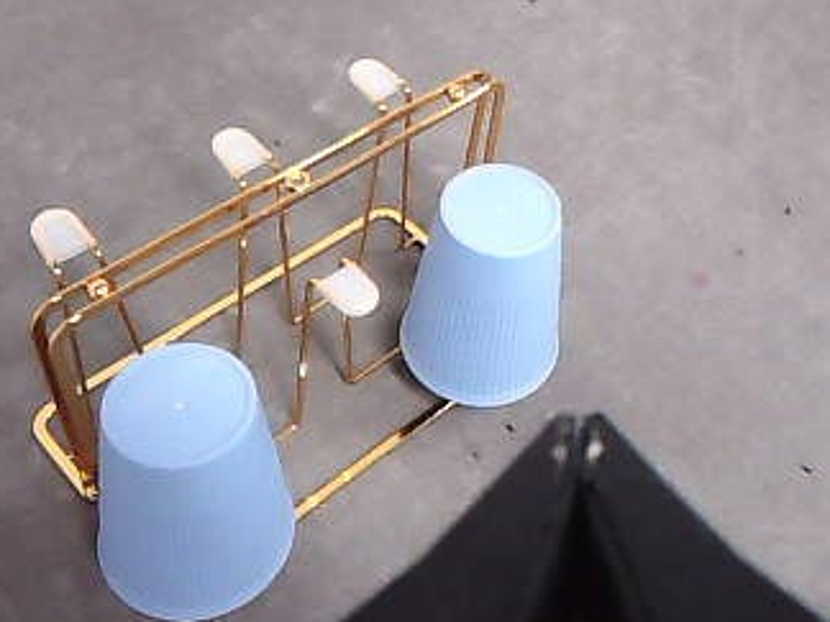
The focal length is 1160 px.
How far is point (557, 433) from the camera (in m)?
0.12
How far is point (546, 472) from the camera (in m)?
0.11
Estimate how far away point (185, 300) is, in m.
0.65
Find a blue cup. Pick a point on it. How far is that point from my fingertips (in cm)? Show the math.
Where the fingertips would meet: at (577, 453), depth ~ 13.3 cm
Blue cup: at (195, 523), depth ~ 45.9 cm
Forward = object depth - fingertip depth = 45.9 - 13.3 = 32.6 cm
Right of the fingertips ~ -15.0 cm
Down from the fingertips ~ 9.3 cm
Total distance = sqrt(forward**2 + right**2 + down**2) = sqrt(32.6**2 + (-15.0)**2 + 9.3**2) = 37.1 cm
